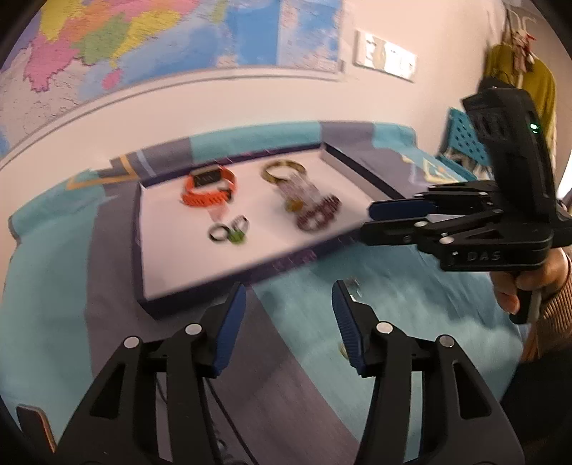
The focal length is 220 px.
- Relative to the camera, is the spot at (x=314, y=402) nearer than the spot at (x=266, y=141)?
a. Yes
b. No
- a
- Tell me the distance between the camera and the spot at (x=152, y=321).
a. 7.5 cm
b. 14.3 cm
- b
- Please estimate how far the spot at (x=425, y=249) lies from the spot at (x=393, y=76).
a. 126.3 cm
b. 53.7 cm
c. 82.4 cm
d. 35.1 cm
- b
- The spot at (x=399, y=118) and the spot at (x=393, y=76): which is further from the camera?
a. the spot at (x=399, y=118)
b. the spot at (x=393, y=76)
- a
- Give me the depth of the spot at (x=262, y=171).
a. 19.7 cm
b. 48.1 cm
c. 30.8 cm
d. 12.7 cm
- c
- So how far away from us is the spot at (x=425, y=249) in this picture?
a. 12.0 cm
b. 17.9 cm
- a
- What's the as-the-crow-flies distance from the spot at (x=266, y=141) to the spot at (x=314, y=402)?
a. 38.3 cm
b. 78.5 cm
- a
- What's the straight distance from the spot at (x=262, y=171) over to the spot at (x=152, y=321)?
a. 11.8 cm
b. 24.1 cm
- b
